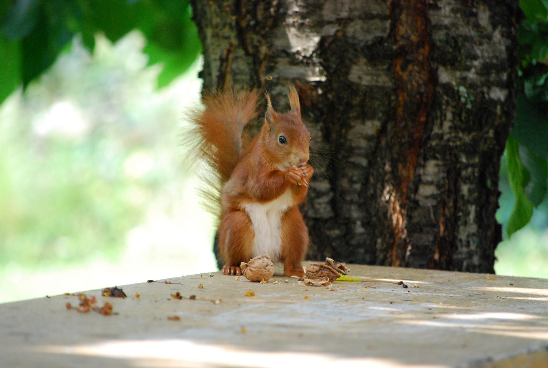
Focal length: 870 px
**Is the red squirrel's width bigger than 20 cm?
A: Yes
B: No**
B

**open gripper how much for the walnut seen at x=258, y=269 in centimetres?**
3.4 cm.

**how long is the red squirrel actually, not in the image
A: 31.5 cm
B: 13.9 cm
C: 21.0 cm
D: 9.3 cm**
C

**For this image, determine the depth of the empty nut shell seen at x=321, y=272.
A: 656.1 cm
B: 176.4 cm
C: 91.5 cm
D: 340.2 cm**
C

